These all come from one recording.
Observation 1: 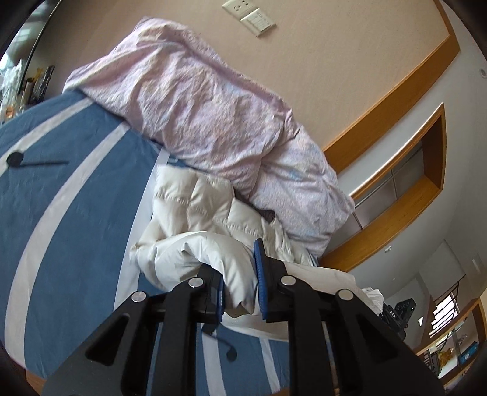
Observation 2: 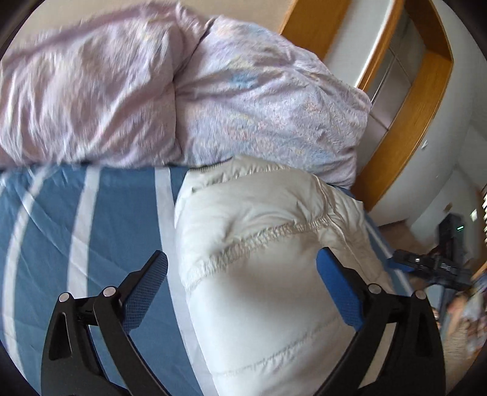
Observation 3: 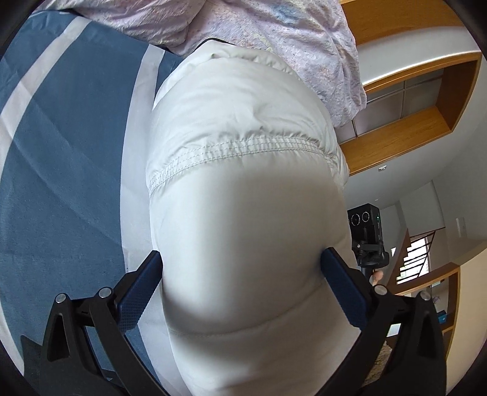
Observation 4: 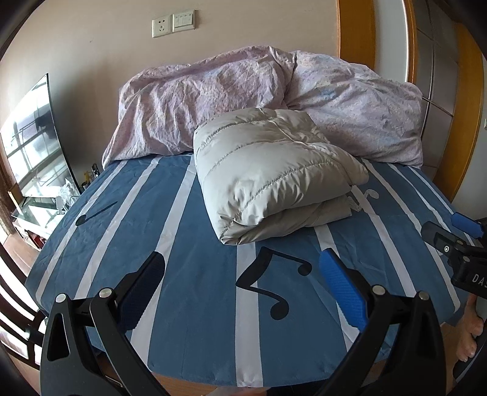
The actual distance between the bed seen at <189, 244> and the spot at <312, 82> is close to 0.525 m.
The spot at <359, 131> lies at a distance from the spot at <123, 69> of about 0.891 m.
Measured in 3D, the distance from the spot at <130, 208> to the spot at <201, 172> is 0.181 m.
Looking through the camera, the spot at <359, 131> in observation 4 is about 0.460 m away.
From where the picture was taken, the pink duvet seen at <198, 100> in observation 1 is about 0.410 m away.
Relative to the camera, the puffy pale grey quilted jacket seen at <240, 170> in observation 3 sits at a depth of 0.094 m.
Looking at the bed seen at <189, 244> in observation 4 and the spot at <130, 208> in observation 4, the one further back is the spot at <130, 208> in observation 4.
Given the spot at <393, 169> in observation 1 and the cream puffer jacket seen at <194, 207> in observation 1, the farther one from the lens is the spot at <393, 169> in observation 1.
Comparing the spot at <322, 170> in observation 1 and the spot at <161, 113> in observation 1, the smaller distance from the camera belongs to the spot at <161, 113> in observation 1.
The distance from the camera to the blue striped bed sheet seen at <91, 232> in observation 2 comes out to 0.185 m.
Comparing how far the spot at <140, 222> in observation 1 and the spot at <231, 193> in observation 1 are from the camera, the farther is the spot at <231, 193> in observation 1.
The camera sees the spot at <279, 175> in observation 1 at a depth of 0.631 m.
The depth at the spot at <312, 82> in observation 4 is 0.443 m.
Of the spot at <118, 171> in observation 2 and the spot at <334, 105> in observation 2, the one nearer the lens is the spot at <118, 171> in observation 2.
